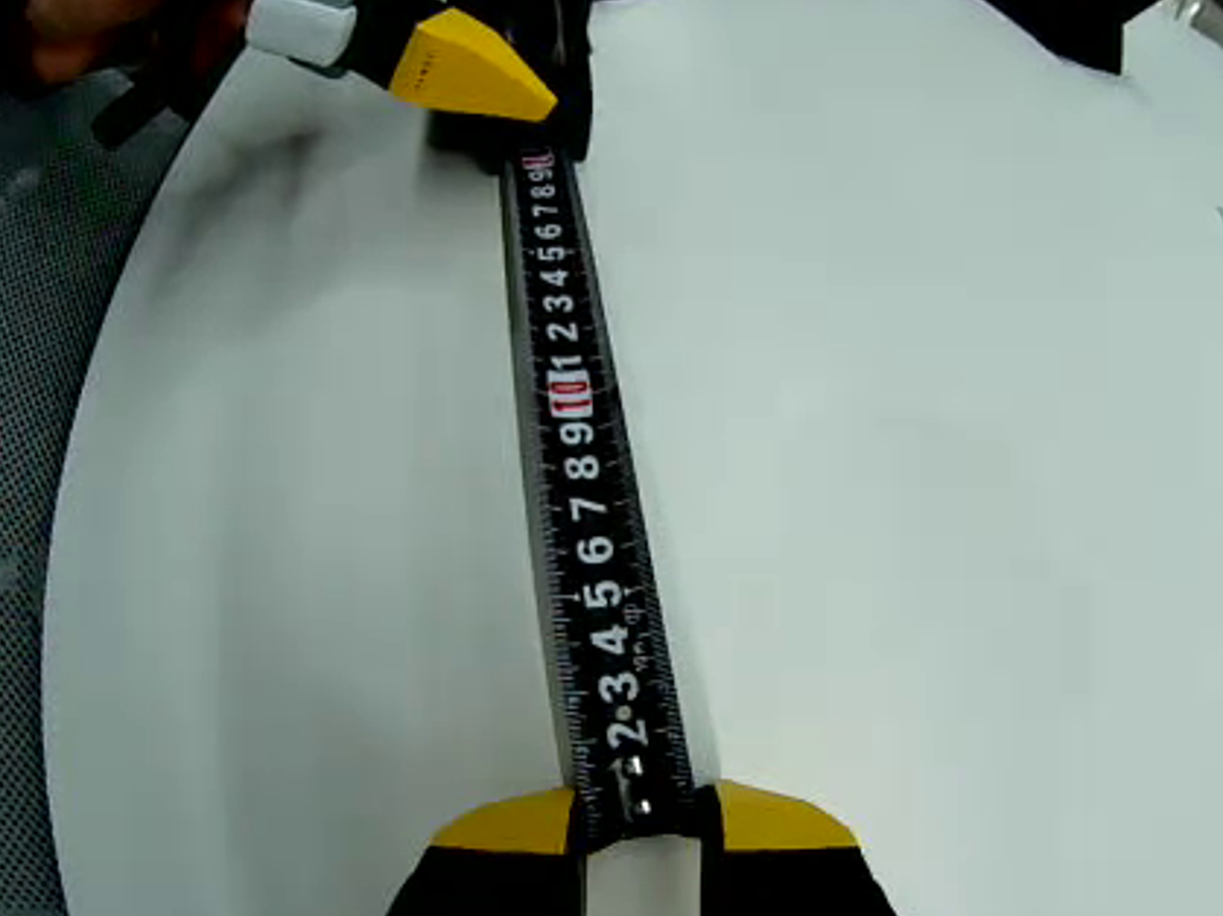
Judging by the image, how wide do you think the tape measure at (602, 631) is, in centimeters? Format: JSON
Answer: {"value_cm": 2.1}
